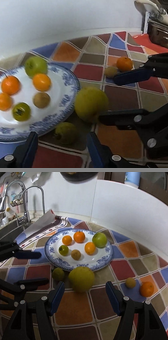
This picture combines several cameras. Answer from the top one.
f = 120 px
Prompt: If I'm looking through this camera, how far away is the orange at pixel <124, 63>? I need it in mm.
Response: about 281 millimeters

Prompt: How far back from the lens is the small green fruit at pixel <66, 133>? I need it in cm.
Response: about 13.7 centimeters

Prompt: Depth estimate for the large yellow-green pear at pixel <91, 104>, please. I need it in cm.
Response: about 15.2 centimeters

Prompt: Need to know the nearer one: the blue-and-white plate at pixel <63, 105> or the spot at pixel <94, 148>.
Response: the spot at pixel <94, 148>

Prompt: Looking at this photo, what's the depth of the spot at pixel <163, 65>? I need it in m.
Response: about 0.129 meters

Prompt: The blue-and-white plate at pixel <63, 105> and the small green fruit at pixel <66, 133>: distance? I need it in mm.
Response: about 57 millimeters

